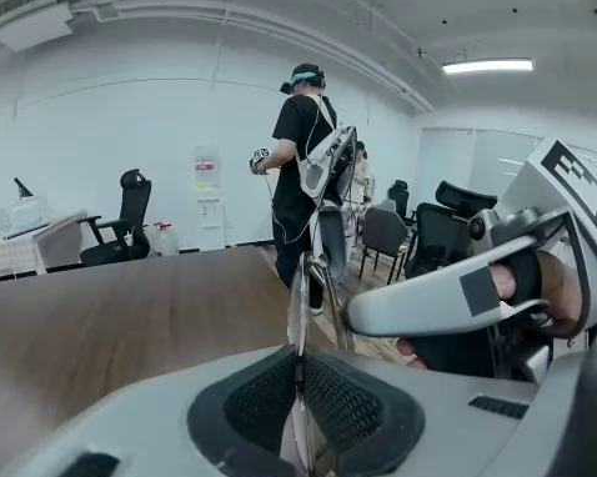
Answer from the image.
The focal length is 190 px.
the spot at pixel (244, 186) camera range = 219.5 centimeters
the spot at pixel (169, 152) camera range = 169.4 centimeters
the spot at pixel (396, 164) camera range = 325.6 centimeters
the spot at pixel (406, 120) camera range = 319.0 centimeters
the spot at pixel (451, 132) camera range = 270.9 centimeters
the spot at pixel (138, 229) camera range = 131.5 centimeters
